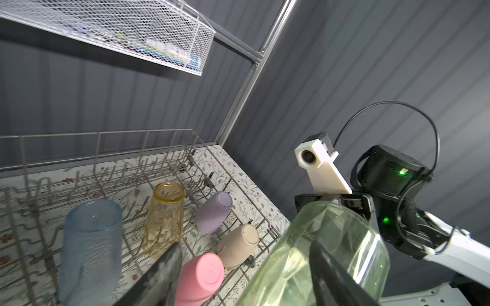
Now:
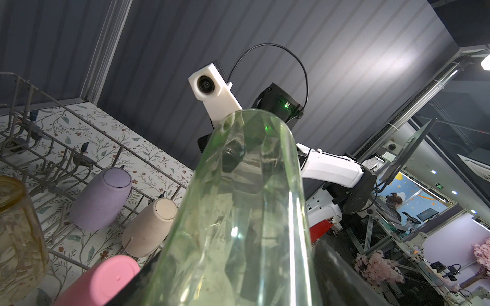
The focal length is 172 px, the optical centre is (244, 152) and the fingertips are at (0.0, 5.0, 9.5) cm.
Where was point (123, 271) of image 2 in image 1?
[214, 267]
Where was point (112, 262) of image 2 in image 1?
[209, 256]
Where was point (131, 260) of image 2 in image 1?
[220, 262]
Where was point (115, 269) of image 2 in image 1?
[210, 263]
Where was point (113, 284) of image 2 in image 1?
[208, 274]
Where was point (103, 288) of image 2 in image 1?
[202, 271]
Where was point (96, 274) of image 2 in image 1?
[201, 260]
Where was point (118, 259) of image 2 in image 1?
[212, 256]
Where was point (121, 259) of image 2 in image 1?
[214, 257]
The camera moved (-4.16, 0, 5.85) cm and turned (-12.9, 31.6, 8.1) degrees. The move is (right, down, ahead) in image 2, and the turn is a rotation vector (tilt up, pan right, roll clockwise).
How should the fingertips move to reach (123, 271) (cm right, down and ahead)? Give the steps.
In image 1: (214, 267)
Lens distortion: small
Corrected for the turn = (214, 267) rotated by (12.9, -31.6, -8.1) degrees = (124, 248)
Parallax in y = 248 - 271 = -23 px
Pixels from centre = 248 - 152 = 96 px
Depth = (focal length × move down - pixels from centre × move ahead) / parallax = (172 × 0 - 96 × 5.85) / (-23) = (0 - 561.6) / (-23) = -561.6 / (-23) = 24.4 cm
Right of the camera ≈ -17.4 cm
Down from the camera ≈ 15.9 cm
From the fingertips = (right, down, depth) - fingertips = (-17.4, 15.9, 24.4) - (0.0, 5.0, 9.5) = (-17.4, 10.9, 14.9) cm
Would closing now pinch that exact spot? no
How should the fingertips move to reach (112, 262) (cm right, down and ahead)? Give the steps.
In image 1: (209, 256)
Lens distortion: small
Corrected for the turn = (209, 256) rotated by (12.9, -31.6, -8.1) degrees = (114, 240)
Parallax in y = 240 - 262 = -22 px
Pixels from centre = 240 - 152 = 88 px
Depth = (focal length × move down - pixels from centre × move ahead) / parallax = (172 × 0 - 88 × 5.85) / (-22) = (0 - 514.8) / (-22) = -514.8 / (-22) = 23.4 cm
Right of the camera ≈ -18.1 cm
Down from the camera ≈ 14.0 cm
From the fingertips = (right, down, depth) - fingertips = (-18.1, 14.0, 23.4) - (0.0, 5.0, 9.5) = (-18.1, 9.0, 13.9) cm
Would closing now pinch that exact spot? no
